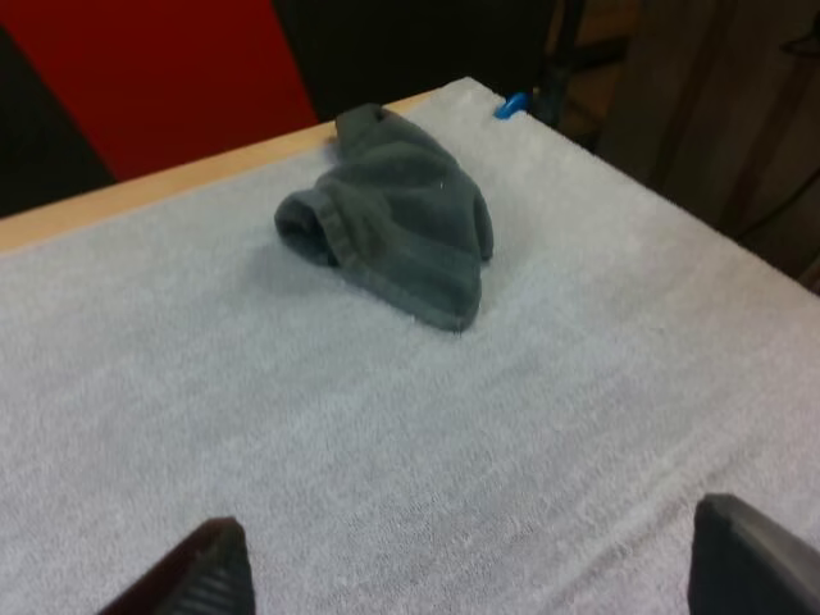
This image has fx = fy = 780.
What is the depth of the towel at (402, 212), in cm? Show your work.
True span ≈ 12.4 cm
Opposite edges: (362, 289), (438, 145)
Apparent span = sqrt((438 - 362)^2 + (289 - 145)^2) = 163 px
Distance = focal length * true span / apparent span = 780 * 12.4 / 163 = 59.3 cm
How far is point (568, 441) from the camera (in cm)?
50.8
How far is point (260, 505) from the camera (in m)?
0.441
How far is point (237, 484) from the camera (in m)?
0.448
